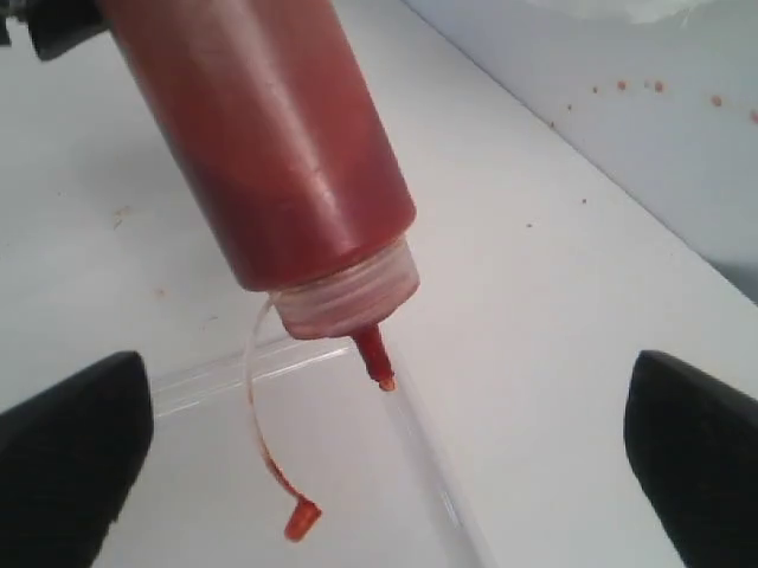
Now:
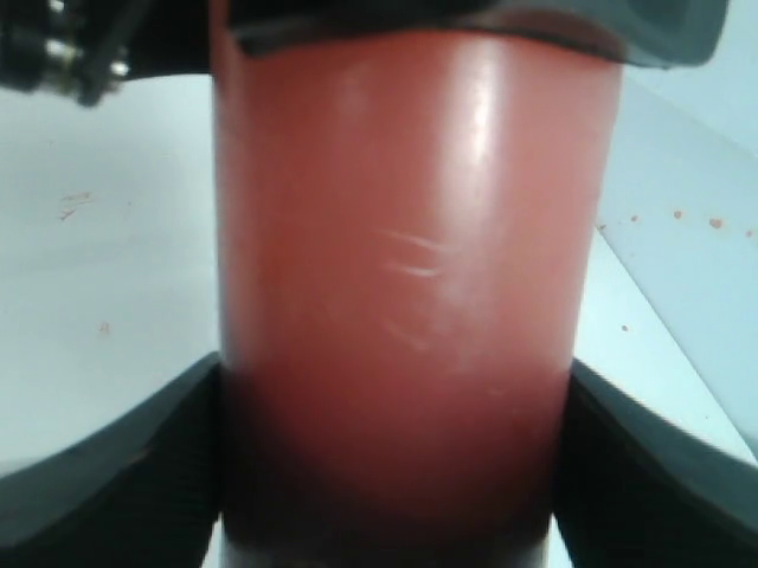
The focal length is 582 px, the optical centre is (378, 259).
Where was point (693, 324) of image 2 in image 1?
[642, 180]
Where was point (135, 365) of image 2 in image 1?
[186, 313]
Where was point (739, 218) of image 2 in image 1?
[640, 75]
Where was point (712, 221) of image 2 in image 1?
[623, 86]
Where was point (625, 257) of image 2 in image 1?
[578, 143]
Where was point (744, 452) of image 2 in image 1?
[712, 274]
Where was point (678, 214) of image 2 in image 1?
[595, 89]
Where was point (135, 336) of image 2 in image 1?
[182, 294]
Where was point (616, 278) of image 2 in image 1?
[572, 163]
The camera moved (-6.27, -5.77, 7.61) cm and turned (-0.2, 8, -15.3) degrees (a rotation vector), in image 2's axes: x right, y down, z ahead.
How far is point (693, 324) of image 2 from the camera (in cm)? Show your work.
In image 1: (642, 180)
Lens distortion: small
Without the rotation = (642, 180) rotated by (0.2, -8, 15.3) degrees = (561, 240)
Parallax in x = 561 − 693 = -132 px
Pixels from centre = 561 − 378 = 183 px
Depth = (focal length × move right − pixels from centre × move ahead) ÷ parallax = (582 × (-6.27) − 183 × 7.61) ÷ (-132) = (-3649.14 − 1392.63) ÷ (-132) = -5041.77 ÷ (-132) = 38.2 cm
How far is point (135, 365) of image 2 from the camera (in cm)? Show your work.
In image 1: (186, 313)
Lens distortion: small
Without the rotation = (186, 313) rotated by (0.2, -8, 15.3) degrees = (84, 247)
Parallax in y = 247 − 365 = -118 px
Pixels from centre = 247 − 259 = -12 px
Depth = (focal length × move down − pixels from centre × move ahead) ÷ parallax = (582 × (-5.77) − (-12) × 7.61) ÷ (-118) = (-3358.14 − (-91.32)) ÷ (-118) = -3266.82 ÷ (-118) = 27.7 cm
